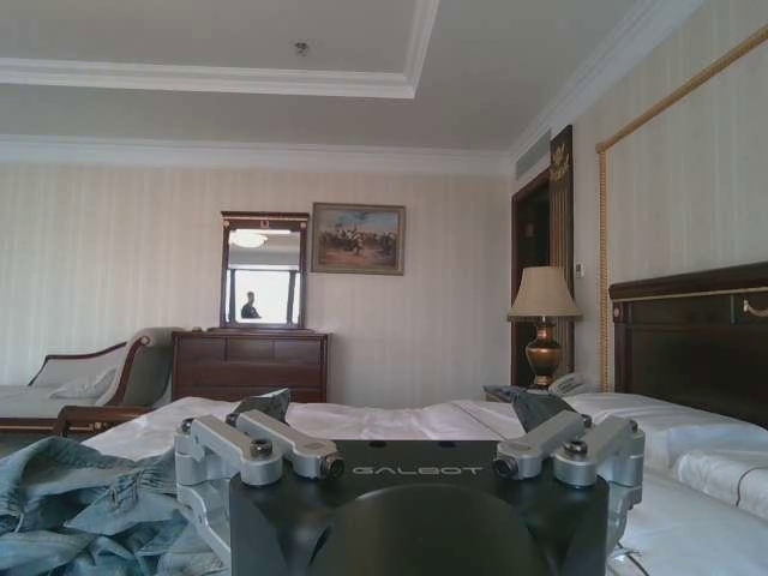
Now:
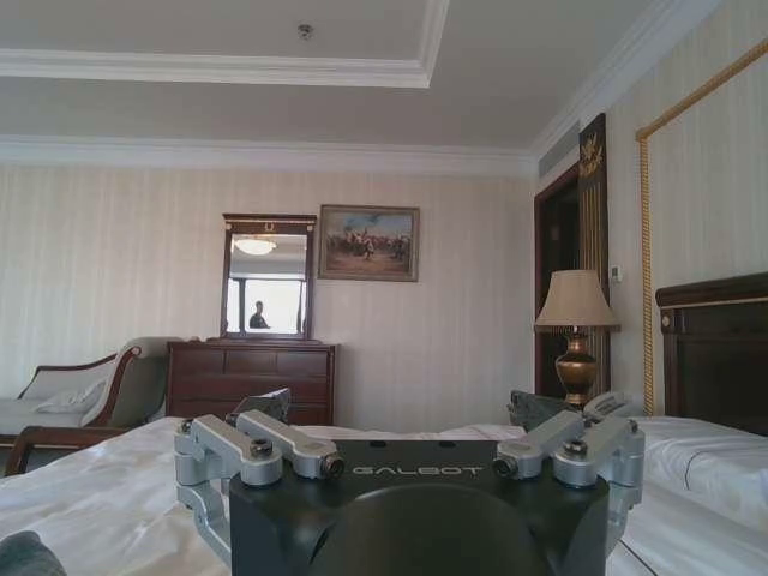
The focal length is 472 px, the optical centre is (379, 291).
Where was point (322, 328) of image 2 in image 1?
[315, 318]
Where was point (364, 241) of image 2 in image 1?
[354, 237]
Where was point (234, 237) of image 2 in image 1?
[231, 233]
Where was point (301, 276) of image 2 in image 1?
[293, 268]
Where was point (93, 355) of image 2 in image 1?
[99, 345]
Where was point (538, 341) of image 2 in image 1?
[513, 330]
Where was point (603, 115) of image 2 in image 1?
[570, 127]
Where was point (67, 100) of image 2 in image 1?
[75, 105]
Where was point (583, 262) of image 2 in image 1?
[553, 258]
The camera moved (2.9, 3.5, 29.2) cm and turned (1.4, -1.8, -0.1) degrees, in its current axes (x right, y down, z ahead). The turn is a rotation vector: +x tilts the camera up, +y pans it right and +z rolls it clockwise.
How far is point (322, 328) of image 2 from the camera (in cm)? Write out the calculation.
In image 1: (315, 318)
Lens distortion: small
Corrected for the turn = (315, 318) rotated by (-1.4, 1.8, 0.1) degrees = (330, 329)
Parallax in x = 330 - 322 = 8 px, too small to triangulate
Depth by eye: about 375.7 cm
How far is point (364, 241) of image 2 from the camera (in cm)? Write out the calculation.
In image 1: (354, 237)
Lens distortion: small
Corrected for the turn = (354, 237) rotated by (-1.4, 1.8, 0.1) degrees = (369, 249)
Parallax in y = 249 - 241 = 8 px, too small to triangulate
Depth by eye: about 381.5 cm
